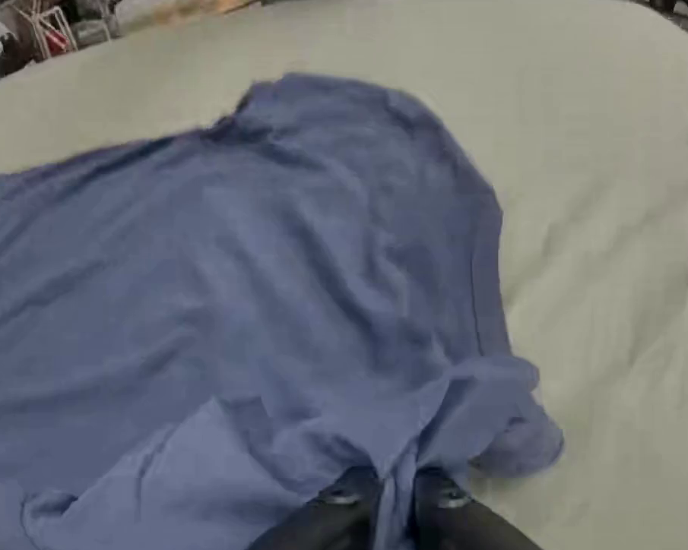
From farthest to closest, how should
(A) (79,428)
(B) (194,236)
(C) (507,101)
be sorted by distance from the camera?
1. (C) (507,101)
2. (B) (194,236)
3. (A) (79,428)

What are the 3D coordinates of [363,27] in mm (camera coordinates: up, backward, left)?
(407, -638, -22)

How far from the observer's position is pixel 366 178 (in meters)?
0.350

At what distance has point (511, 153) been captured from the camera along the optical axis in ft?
1.218

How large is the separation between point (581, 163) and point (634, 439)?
0.260m

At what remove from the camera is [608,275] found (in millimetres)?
269

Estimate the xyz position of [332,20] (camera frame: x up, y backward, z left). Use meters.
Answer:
(0.449, -0.681, 0.030)

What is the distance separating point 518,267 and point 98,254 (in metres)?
0.350

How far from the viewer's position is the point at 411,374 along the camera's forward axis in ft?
0.790

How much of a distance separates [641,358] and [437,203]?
0.606ft

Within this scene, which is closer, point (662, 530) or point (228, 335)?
point (662, 530)

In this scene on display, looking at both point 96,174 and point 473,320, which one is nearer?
point 473,320

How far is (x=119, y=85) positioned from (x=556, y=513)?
0.784 meters

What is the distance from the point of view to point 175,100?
0.531 meters

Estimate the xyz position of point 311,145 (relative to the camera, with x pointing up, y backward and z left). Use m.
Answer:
(0.117, -0.382, 0.031)

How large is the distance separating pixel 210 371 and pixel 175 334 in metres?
0.043

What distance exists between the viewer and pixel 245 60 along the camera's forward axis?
0.593m

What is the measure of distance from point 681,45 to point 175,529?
0.987 metres

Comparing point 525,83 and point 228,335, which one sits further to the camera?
point 525,83

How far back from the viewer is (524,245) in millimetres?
297

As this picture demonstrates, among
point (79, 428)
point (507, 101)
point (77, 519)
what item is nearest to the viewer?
point (77, 519)

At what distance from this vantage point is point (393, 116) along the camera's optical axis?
402mm

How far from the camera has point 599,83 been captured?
457mm
